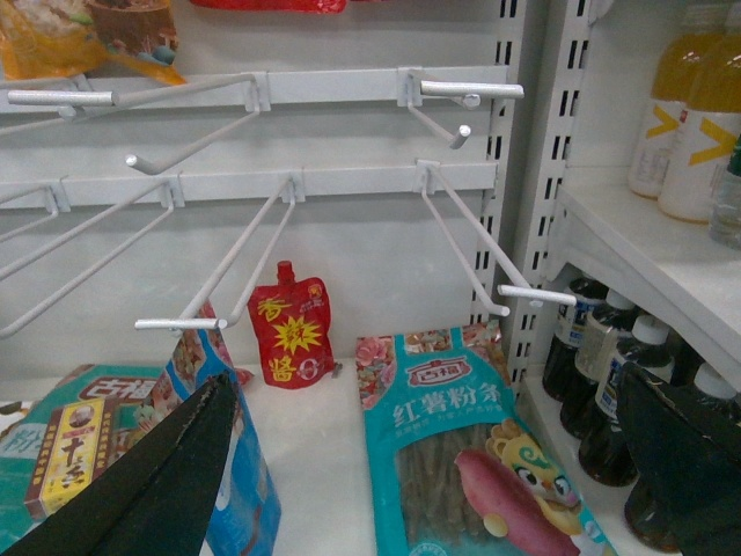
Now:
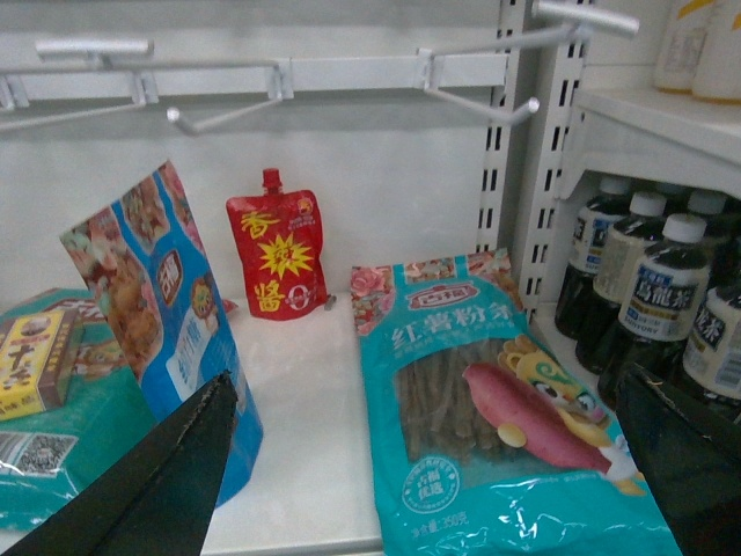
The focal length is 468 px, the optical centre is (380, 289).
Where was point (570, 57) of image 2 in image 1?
[554, 159]
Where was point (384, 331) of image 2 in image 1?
[387, 407]
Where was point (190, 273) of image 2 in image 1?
hidden
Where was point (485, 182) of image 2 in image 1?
[478, 262]
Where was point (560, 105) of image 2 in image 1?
[546, 199]
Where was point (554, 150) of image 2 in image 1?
[540, 235]
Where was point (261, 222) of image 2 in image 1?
[275, 307]
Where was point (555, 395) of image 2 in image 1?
[534, 482]
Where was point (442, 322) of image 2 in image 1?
[438, 403]
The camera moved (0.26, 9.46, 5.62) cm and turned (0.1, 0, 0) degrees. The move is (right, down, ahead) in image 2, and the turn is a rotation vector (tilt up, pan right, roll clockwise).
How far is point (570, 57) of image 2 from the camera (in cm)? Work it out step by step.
Same point in image 1: (554, 159)
Lens distortion: small
Without the rotation = (554, 159) rotated by (-0.1, 0, 0) degrees = (554, 160)
Disparity in y = 160 - 57 = 103 px
Pixels from centre = 160 - 289 = -129 px
Depth = (focal length * move down - pixels from centre * move ahead) / disparity = (468 * 9.46 - (-129) * 5.62) / 103 = (4427.28 - (-724.98)) / 103 = 5152.26 / 103 = 50.0 cm
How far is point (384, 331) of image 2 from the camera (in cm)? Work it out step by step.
Same point in image 1: (387, 407)
Lens distortion: small
Without the rotation = (387, 407) rotated by (-0.1, 0, 0) degrees = (387, 408)
Disparity in y = 408 - 331 = 77 px
Pixels from centre = 408 - 289 = 119 px
Depth = (focal length * move down - pixels from centre * move ahead) / disparity = (468 * 9.46 - 119 * 5.62) / 77 = (4427.28 - 668.78) / 77 = 3758.5 / 77 = 48.8 cm
